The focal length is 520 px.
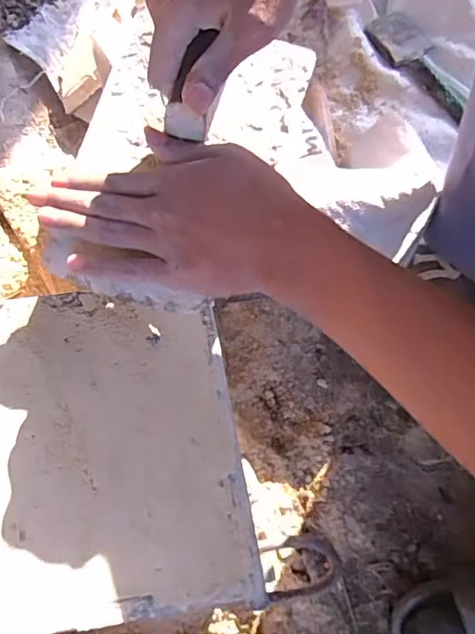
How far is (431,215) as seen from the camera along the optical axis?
50.9cm

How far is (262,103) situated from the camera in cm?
38.6

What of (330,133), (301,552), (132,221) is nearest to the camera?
(132,221)

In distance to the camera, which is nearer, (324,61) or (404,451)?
(404,451)

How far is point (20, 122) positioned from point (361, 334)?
0.477m

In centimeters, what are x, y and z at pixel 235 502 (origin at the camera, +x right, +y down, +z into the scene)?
(-0.7, 12.7, 38.9)

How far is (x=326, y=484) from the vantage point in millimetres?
544

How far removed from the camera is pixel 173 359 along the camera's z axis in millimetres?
405

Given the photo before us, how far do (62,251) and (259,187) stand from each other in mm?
144

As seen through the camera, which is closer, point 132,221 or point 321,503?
point 132,221

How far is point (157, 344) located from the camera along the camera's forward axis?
1.326 ft

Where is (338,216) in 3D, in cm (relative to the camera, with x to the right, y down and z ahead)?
(8.0, -8.9, 46.1)

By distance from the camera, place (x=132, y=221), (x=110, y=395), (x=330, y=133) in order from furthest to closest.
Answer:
1. (x=330, y=133)
2. (x=110, y=395)
3. (x=132, y=221)

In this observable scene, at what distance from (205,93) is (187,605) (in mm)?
329

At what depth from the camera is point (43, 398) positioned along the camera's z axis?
0.376 m

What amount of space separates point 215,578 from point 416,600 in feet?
0.760

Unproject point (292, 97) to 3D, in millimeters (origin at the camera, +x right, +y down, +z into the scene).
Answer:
(38, -167, 389)

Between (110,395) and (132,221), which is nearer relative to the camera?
(132,221)

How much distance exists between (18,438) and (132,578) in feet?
0.396

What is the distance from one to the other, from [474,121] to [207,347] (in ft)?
0.844

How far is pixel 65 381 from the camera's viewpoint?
381mm

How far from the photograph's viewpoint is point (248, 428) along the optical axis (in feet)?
1.719

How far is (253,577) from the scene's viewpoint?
0.382 metres
